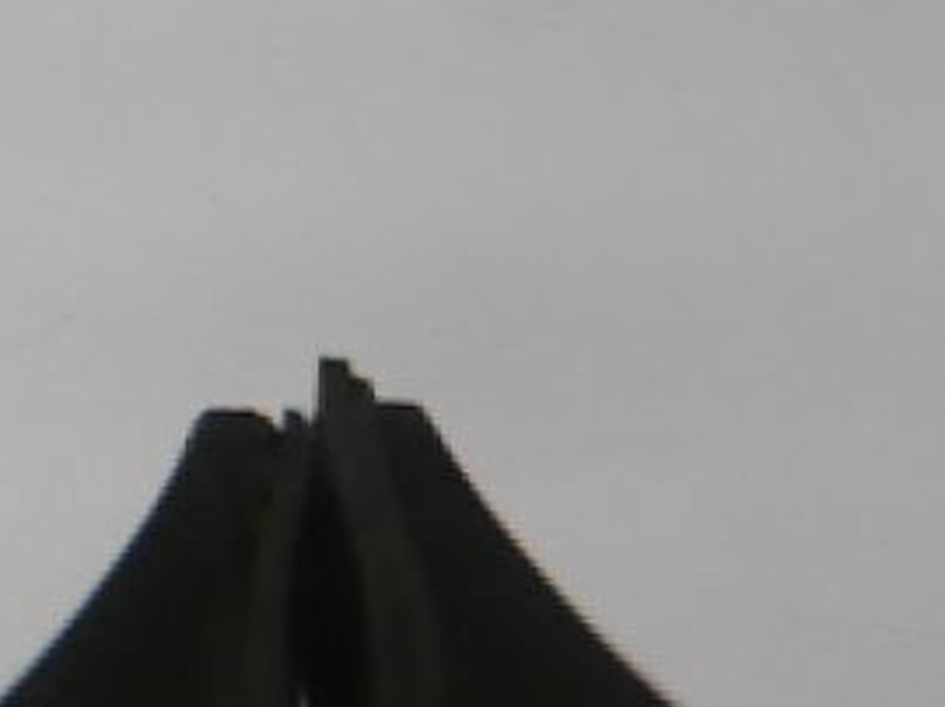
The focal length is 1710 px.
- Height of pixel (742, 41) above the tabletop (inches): 0
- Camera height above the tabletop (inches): 13
